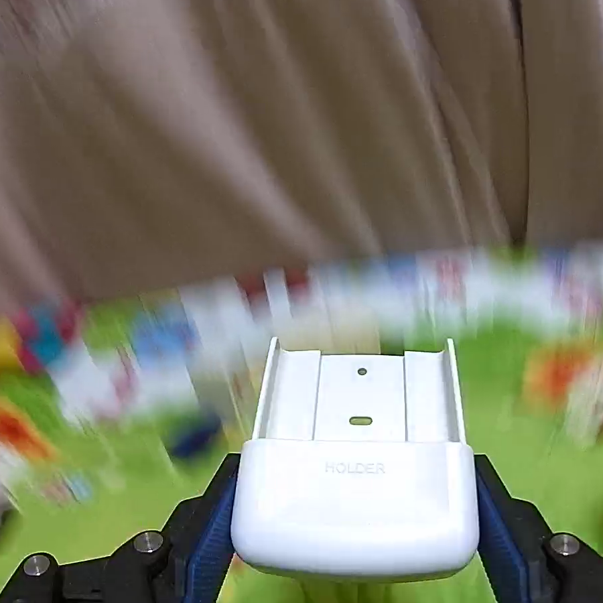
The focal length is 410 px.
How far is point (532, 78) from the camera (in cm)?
39.1
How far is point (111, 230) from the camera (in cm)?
44.7
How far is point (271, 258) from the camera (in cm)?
51.8
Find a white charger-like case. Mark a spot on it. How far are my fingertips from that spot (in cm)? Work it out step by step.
Where the fingertips would meet: pixel (353, 459), depth ~ 13.1 cm
White charger-like case: pixel (356, 467), depth ~ 9.8 cm
Forward = object depth - fingertip depth = 9.8 - 13.1 = -3.3 cm
Right of the fingertips ~ 0.1 cm
Down from the fingertips ~ -0.6 cm
Straight-line distance = sqrt(forward**2 + right**2 + down**2) = sqrt((-3.3)**2 + 0.1**2 + (-0.6)**2) = 3.4 cm
